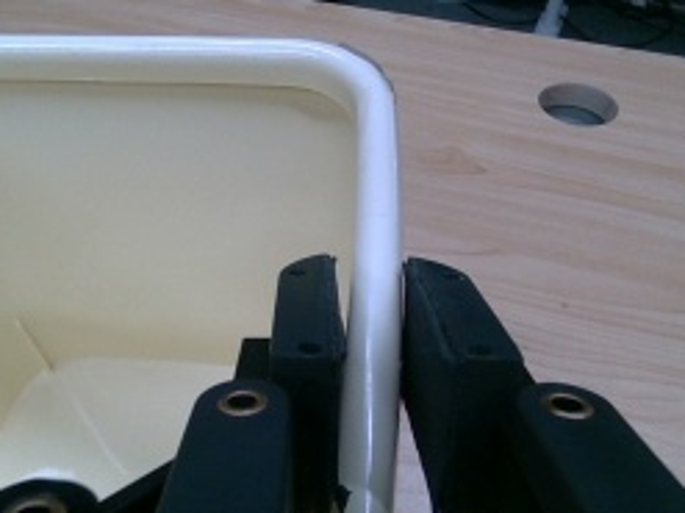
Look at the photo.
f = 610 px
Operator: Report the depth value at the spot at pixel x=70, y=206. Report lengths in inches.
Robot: Roughly 7.9 in
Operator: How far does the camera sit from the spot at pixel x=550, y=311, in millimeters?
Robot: Roughly 285 mm
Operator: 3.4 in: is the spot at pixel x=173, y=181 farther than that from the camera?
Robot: Yes
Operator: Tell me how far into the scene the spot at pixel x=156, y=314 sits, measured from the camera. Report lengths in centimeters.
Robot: Roughly 23.3 cm
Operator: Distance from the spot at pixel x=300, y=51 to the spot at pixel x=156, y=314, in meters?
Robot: Roughly 0.123 m
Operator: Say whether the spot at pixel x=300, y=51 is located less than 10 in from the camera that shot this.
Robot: Yes
